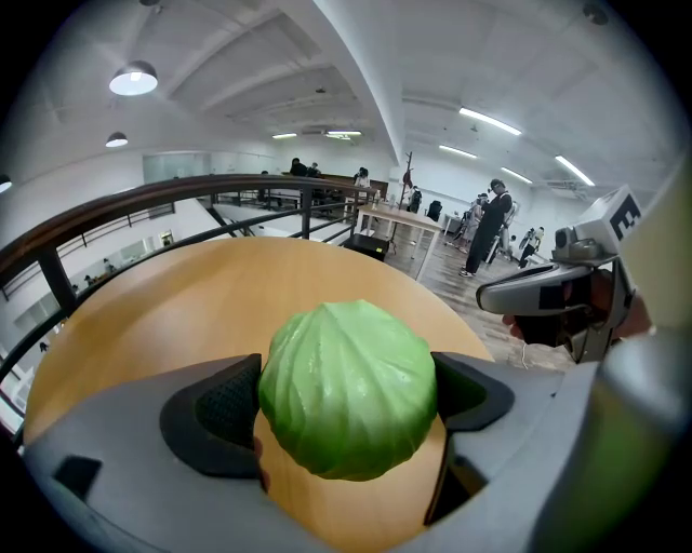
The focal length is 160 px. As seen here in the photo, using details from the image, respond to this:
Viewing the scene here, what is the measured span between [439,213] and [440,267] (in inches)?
173.17

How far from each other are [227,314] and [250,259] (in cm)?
22.0

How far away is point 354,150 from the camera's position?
18.151ft

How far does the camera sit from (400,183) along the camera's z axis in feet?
18.691

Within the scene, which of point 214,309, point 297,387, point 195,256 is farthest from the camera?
point 195,256

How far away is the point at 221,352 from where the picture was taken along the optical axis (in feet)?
0.610

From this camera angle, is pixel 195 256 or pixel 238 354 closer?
pixel 238 354

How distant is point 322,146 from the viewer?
5.714 metres

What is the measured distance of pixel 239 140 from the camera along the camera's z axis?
468.2 cm

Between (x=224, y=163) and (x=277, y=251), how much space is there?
297.53 inches

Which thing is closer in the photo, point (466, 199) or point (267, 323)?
point (267, 323)

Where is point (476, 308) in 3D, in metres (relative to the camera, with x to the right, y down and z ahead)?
(1.740, 0.442, 1.837)

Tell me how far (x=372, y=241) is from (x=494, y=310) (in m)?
1.569

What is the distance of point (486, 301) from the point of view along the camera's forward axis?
126 mm

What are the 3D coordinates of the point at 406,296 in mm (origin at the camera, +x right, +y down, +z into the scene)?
(145, 51, 384)

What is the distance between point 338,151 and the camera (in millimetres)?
5689

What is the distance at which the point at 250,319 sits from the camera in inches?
9.84

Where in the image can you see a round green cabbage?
(349,402)
